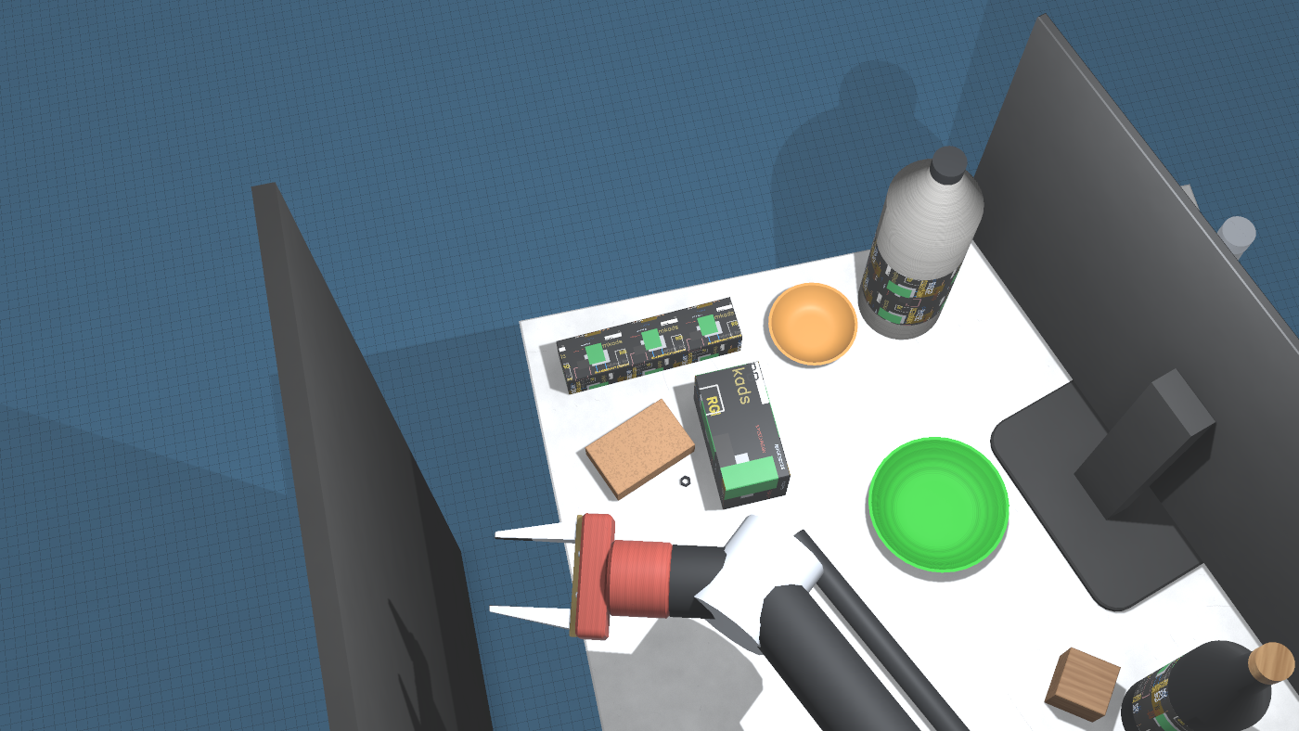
Camera distance of the bowl @ [813, 324]? Use feet. Tell me briefly.
=> 5.4 feet or so.
In terms of distance from the camera, does the bottle @ [1208, 689] exceed the spot at pixel [973, 164]?
=> no
From the bowl @ [813, 324], how far is the spot at pixel [799, 360]? Use feet. Tell me briefly.
=> Roughly 0.2 feet.
Along the viewing direction, how far away is the spot at pixel [701, 353]? Use feet. Tell me briefly.
=> About 5.3 feet from the camera.
Estimate how far from the lens the spot at pixel [1053, 462] is. Use feet. Tell me briefly.
=> 5.2 feet, roughly.
how far away is the box @ [740, 435] from the camera in this shot
Use feet. Answer in a sentence.
=> The depth is 5.0 feet.
